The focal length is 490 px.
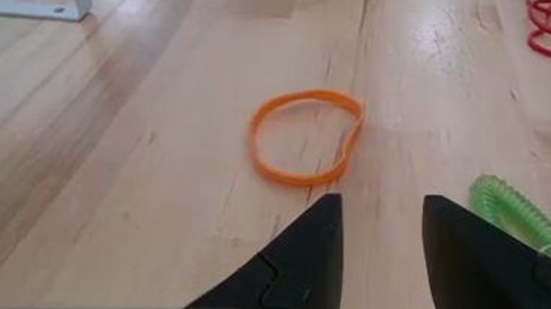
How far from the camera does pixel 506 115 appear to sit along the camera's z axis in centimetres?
23.5

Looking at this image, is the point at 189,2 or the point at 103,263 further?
the point at 189,2

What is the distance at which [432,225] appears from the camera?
0.092m

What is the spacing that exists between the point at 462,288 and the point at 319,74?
20.2cm

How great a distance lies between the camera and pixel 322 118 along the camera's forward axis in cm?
24.0

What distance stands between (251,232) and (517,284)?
5.39 inches

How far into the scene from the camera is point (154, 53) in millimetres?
291

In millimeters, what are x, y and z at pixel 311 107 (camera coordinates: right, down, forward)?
(19, -24, 247)

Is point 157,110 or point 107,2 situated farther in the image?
point 107,2

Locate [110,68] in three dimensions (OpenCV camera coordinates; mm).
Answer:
(-90, -48, 282)

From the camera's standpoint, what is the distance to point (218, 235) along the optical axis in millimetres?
192

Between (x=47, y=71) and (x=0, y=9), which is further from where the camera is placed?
(x=0, y=9)

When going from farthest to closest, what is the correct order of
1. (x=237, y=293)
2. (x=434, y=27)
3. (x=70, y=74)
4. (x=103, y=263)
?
(x=434, y=27) > (x=70, y=74) > (x=103, y=263) > (x=237, y=293)

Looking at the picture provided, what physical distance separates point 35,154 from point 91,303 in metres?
0.089

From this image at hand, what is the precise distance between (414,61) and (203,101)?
0.121 m

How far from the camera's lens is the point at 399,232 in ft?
0.613

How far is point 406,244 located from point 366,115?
0.080 metres

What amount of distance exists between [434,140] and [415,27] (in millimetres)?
110

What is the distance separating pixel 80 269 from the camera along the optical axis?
0.610 feet

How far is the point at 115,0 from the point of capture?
34.5cm

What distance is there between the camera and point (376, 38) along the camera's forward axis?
29.5 cm

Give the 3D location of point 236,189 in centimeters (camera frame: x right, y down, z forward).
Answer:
(-1.6, 1.4, 21.0)

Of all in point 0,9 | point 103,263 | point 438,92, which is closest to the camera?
point 103,263
